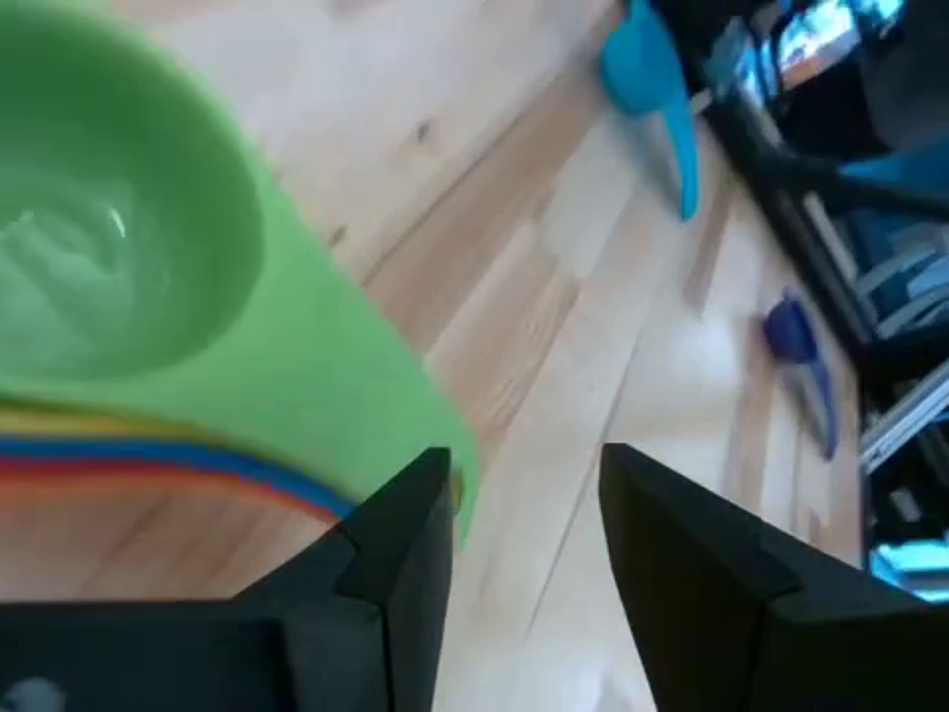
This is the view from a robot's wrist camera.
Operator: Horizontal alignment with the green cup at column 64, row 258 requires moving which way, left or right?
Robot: left
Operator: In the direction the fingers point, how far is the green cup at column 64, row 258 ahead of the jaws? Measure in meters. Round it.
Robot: 0.04
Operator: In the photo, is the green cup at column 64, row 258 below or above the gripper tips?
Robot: above
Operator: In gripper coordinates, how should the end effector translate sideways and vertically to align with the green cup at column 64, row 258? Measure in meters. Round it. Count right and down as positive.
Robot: (-0.09, -0.03)
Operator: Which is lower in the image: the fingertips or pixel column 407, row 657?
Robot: pixel column 407, row 657
